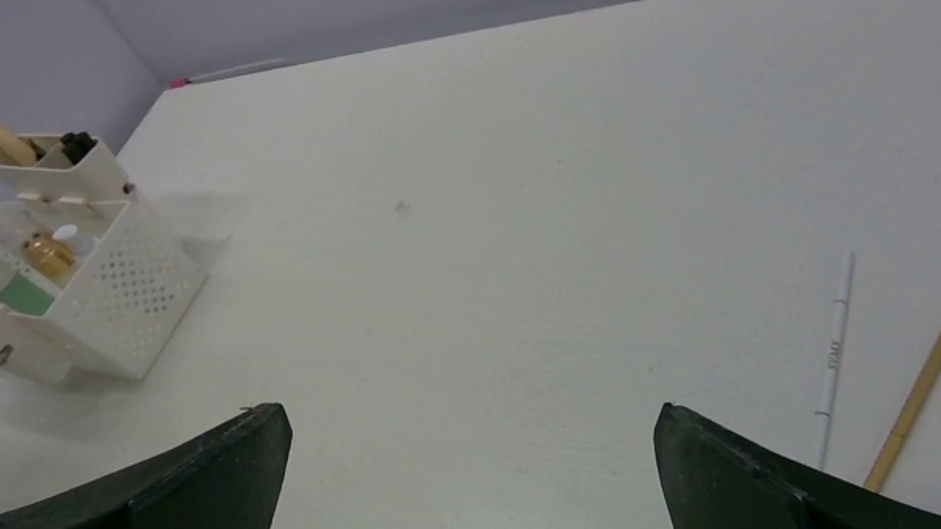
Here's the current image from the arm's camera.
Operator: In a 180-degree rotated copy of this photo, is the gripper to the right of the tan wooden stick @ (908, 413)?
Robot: Yes.
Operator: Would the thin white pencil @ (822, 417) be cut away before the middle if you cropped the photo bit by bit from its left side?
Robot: No.
